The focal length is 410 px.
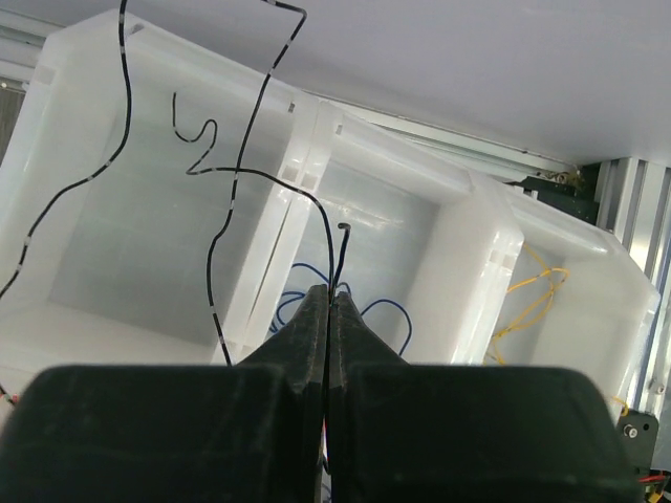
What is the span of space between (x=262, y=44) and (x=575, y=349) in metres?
0.296

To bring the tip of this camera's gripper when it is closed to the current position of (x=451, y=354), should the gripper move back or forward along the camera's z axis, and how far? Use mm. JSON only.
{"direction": "forward", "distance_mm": 76}

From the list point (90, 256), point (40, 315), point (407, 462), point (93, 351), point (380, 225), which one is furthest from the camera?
point (380, 225)

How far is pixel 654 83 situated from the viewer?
0.217 metres

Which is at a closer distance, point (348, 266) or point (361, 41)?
point (361, 41)

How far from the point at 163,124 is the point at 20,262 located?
4.38 inches

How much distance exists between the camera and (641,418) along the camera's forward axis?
0.351 meters

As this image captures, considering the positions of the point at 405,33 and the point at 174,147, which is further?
the point at 174,147

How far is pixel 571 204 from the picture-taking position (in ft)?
1.155

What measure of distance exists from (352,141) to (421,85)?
75 mm

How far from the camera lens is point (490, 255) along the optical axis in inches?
8.90

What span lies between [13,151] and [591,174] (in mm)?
427

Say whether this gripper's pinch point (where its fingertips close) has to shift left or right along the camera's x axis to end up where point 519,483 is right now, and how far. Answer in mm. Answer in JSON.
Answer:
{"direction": "right", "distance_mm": 16}

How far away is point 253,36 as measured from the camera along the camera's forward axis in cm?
24.2

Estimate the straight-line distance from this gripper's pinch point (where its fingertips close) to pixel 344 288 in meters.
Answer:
0.138

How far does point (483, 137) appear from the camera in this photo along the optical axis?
36.0 centimetres

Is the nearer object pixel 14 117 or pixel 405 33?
pixel 405 33

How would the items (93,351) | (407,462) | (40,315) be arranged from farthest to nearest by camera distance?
(40,315) → (93,351) → (407,462)

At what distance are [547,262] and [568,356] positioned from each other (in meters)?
0.074

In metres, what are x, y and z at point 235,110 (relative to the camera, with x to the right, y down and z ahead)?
(-0.060, -0.082, 0.240)

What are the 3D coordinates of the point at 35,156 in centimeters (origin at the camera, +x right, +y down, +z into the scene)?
(-13.0, -4.1, 17.4)

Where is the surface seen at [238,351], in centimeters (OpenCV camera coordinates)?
(-4.7, 4.8, 19.7)

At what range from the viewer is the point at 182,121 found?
0.254 metres

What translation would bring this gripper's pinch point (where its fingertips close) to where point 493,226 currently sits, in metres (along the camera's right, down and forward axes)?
(0.090, -0.032, 0.080)

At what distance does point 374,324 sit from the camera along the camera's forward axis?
11.51 inches

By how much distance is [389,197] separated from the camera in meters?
0.290

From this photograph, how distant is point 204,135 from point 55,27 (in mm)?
123
